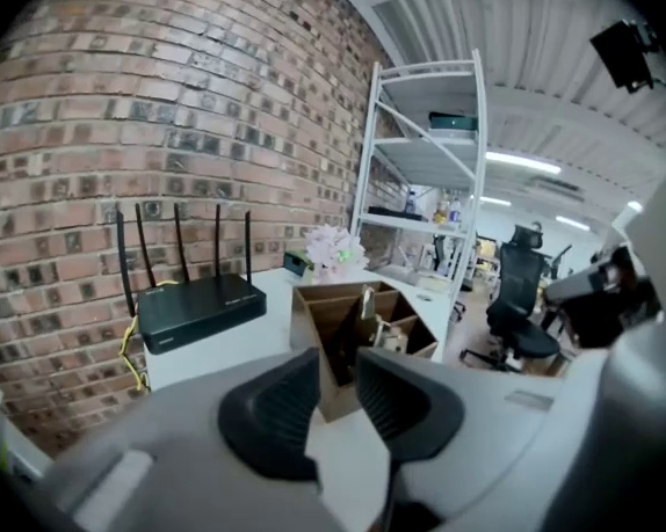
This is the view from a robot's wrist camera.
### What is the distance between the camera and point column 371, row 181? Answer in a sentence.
It's 1040 mm away.

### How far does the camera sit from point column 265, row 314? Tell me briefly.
366 mm or so.

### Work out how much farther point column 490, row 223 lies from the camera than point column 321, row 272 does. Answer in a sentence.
Point column 490, row 223 is farther by 3713 mm.

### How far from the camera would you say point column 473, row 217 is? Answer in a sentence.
Point column 473, row 217 sits about 592 mm away.

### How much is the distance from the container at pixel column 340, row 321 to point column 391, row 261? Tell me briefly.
Best guess: 1599 mm.

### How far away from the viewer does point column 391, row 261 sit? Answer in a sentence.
I'd estimate 1746 mm.

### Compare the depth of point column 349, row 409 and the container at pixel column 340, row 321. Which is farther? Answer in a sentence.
It's the container at pixel column 340, row 321.

